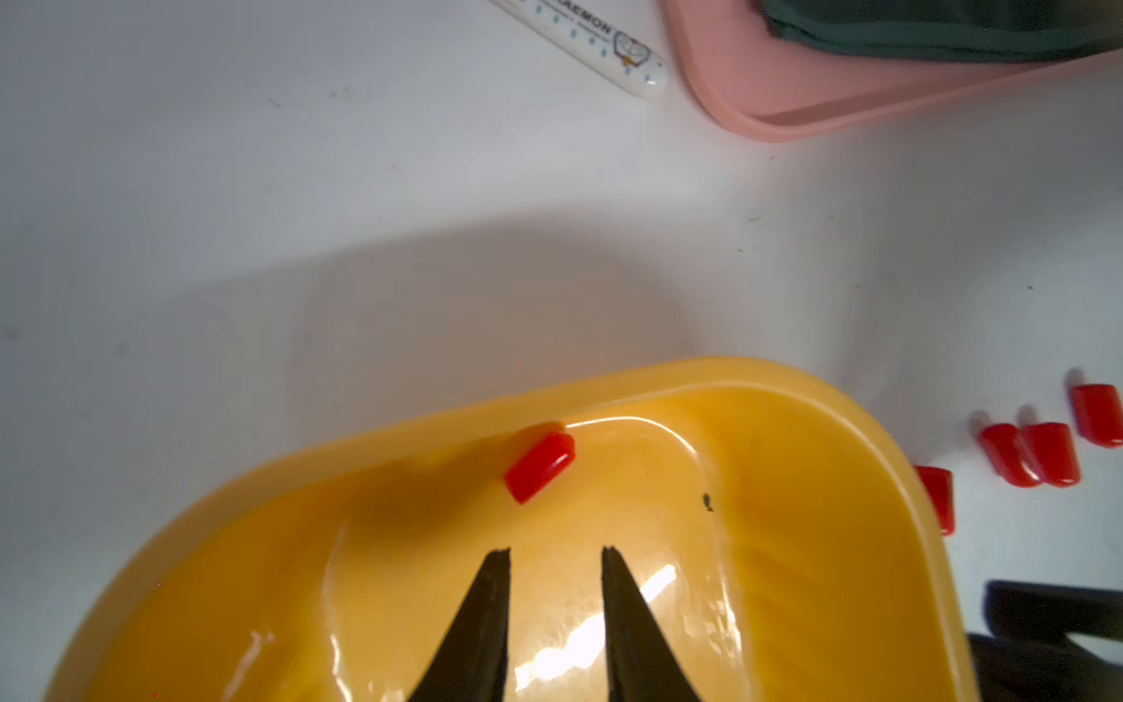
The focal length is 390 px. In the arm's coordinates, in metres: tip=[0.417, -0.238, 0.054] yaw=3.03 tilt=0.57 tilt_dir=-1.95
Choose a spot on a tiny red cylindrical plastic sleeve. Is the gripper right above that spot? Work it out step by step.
Tiny red cylindrical plastic sleeve: pixel (551, 454)
Where the gripper would land: (538, 515)
Offset right in the image ≈ 0.003 m
Offset up in the image ≈ 0.020 m
Image right, in the arm's axes = (cos(yaw), sin(yaw)) = (cos(3.03), sin(3.03)) = (-0.994, 0.111)
Image up, in the arm's axes = (-sin(yaw), cos(yaw)) = (-0.111, -0.994)
Move = offset right · image right + offset up · image up = 0.003 · (-0.994, 0.111) + 0.020 · (-0.111, -0.994) = (-0.005, -0.020) m
New position = tip + move = (0.417, -0.238) + (-0.005, -0.020) = (0.412, -0.258) m
Distance to move = √((-0.005)² + (-0.020)²) = 0.021 m
Lined up (within 0.02 m)? 0.021 ≥ 0.02, so no
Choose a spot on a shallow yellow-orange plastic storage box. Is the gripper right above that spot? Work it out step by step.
Shallow yellow-orange plastic storage box: pixel (294, 593)
Where the gripper would land: (538, 515)
Offset right in the image ≈ -0.071 m
Offset up in the image ≈ -0.014 m
Image right, in the arm's axes = (cos(yaw), sin(yaw)) = (cos(3.03), sin(3.03)) = (-0.994, 0.111)
Image up, in the arm's axes = (-sin(yaw), cos(yaw)) = (-0.111, -0.994)
Move = offset right · image right + offset up · image up = -0.071 · (-0.994, 0.111) + (-0.014) · (-0.111, -0.994) = (0.072, 0.006) m
New position = tip + move = (0.417, -0.238) + (0.072, 0.006) = (0.489, -0.232) m
Distance to move = √(0.072² + 0.006²) = 0.072 m
Lined up (within 0.02 m)? 0.072 ≥ 0.02, so no
